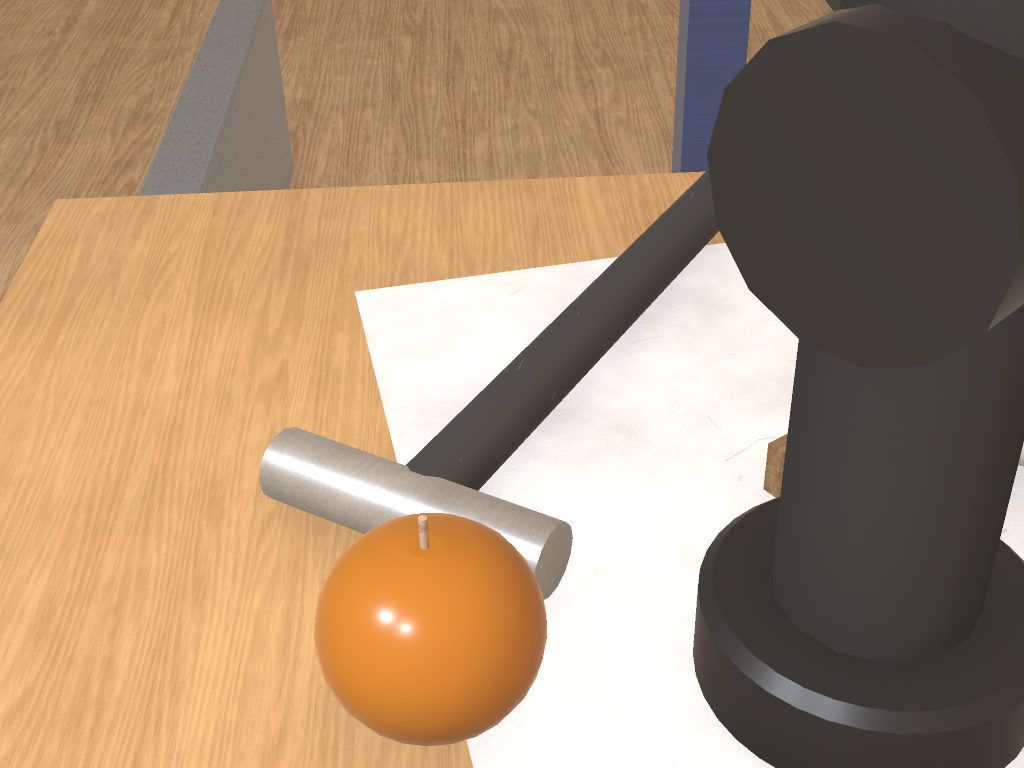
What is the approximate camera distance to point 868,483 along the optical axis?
32.7 cm

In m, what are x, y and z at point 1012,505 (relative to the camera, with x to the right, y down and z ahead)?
(0.176, 0.043, 0.464)

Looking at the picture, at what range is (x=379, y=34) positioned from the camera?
108.46 inches

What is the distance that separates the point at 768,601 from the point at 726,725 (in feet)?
0.124

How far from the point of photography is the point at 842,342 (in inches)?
11.70

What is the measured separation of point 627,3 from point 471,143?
789 millimetres

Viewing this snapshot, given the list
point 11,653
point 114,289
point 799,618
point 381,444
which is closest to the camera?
point 799,618

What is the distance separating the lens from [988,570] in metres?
0.356

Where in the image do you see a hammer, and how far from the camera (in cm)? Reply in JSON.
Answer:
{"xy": [496, 412], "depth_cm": 47.6}

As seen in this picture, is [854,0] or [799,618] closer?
[854,0]

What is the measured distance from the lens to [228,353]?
558 mm

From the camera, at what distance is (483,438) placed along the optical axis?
466 mm

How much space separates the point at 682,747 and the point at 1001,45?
0.214 metres

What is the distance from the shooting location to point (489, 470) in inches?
18.35

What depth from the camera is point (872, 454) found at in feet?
1.057

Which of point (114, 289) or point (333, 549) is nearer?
point (333, 549)

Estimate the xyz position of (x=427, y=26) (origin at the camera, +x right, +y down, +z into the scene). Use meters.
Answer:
(-0.179, -0.756, 2.788)

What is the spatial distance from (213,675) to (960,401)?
23.6 centimetres
